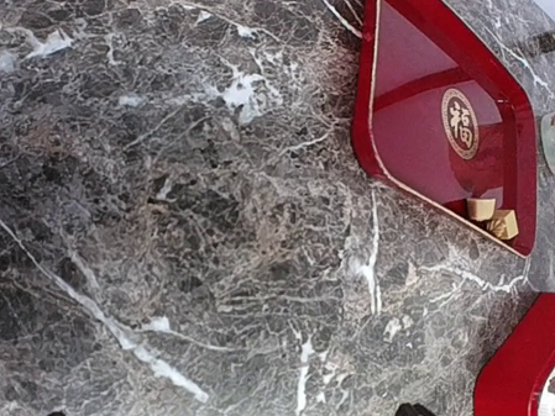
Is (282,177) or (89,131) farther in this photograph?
(282,177)

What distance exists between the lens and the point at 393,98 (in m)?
0.261

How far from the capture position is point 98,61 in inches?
6.19

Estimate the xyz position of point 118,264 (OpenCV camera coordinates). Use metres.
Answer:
(-0.062, 0.022, 0.156)

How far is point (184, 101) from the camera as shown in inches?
7.04

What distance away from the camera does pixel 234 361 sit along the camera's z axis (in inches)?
7.15

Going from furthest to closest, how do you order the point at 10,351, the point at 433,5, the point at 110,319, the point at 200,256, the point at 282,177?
the point at 433,5 → the point at 282,177 → the point at 200,256 → the point at 110,319 → the point at 10,351

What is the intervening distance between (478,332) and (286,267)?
204 mm

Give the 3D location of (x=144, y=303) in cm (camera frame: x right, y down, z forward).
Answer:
(-5.3, 3.8, 16.1)

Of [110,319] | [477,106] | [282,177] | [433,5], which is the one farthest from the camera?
[477,106]

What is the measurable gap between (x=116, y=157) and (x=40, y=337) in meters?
0.077

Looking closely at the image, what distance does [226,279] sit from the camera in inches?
7.21

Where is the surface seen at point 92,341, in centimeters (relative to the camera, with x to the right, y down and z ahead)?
(-7.1, 5.2, 14.7)

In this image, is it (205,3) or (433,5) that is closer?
(205,3)

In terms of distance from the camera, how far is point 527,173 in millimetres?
359

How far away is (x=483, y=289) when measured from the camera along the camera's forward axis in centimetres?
31.4

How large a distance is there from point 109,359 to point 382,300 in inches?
6.12

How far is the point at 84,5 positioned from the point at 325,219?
6.11 inches

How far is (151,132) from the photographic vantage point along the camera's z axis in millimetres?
169

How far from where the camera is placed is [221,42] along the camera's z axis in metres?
0.193

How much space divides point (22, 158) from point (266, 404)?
6.05 inches

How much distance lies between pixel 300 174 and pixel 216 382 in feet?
0.351

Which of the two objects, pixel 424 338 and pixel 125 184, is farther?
pixel 424 338
